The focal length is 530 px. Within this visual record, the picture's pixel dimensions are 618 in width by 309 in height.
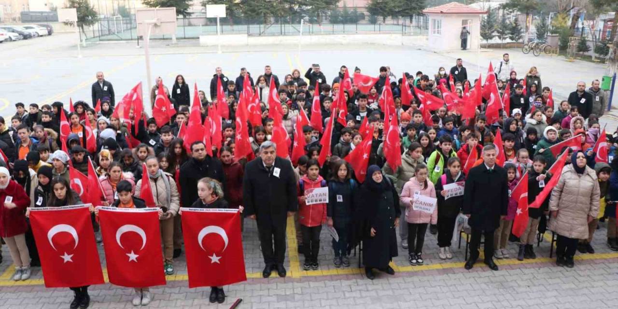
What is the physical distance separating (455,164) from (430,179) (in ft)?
2.60

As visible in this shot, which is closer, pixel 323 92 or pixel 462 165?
pixel 462 165

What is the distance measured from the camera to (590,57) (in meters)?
33.7

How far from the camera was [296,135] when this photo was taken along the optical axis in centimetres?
842

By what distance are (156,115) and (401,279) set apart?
632 centimetres

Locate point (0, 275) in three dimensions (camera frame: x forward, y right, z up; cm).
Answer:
(689, -402, -158)

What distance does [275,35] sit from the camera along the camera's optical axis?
50.3 m

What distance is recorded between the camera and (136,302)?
19.9 feet

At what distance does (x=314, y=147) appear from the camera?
7.87 meters

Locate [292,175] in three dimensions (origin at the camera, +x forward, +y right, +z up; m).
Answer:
(6.44, -0.20, -0.26)

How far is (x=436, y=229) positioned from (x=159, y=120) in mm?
5922

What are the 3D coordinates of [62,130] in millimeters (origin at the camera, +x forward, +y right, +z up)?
(9148, -4269, 422)

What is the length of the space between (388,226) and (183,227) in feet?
8.03

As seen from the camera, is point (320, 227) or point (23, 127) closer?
point (320, 227)

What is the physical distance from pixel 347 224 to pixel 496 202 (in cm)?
188

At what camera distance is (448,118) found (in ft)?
31.0

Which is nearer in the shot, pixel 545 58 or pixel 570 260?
pixel 570 260

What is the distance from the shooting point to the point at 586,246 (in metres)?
7.45

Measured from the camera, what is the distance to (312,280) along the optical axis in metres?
6.66

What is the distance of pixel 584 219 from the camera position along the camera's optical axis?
6.73 metres

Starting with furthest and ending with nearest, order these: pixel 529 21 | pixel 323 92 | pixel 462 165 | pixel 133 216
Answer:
1. pixel 529 21
2. pixel 323 92
3. pixel 462 165
4. pixel 133 216

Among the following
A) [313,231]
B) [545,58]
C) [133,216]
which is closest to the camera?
[133,216]

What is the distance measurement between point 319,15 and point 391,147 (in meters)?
53.2
